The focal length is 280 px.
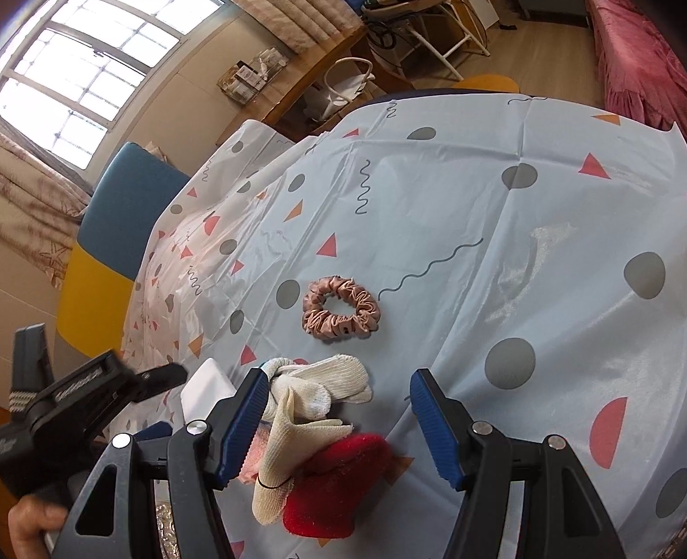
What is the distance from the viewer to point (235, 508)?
0.666 ft

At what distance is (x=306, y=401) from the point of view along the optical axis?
166mm

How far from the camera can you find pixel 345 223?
0.27 m

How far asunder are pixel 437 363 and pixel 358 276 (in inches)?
3.95

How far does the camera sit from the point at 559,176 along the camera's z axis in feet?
0.48

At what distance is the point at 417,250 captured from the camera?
20.3 cm

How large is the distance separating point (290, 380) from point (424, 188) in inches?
7.39

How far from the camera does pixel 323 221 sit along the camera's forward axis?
0.29 meters

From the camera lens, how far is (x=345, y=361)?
0.554 feet

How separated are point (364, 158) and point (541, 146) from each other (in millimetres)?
187

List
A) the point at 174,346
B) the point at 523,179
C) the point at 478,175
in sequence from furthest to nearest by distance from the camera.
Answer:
1. the point at 174,346
2. the point at 478,175
3. the point at 523,179

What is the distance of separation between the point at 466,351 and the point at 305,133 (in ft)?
2.74

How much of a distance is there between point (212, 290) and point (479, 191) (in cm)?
34.9

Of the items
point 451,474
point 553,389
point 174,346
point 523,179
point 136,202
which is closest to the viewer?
point 451,474

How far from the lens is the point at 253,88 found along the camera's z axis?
2.928ft

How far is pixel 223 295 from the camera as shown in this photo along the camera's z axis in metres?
0.36

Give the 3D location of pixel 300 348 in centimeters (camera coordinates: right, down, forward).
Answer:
(-3.9, 6.2, 23.9)

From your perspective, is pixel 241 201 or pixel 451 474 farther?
pixel 241 201

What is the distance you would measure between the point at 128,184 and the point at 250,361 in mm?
789

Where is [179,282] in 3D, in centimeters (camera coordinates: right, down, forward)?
(-26.1, 0.1, 38.2)

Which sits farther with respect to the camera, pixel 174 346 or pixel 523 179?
pixel 174 346

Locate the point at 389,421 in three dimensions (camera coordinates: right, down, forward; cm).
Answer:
(3.1, 9.3, 16.2)

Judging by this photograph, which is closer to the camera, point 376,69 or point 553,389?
point 553,389
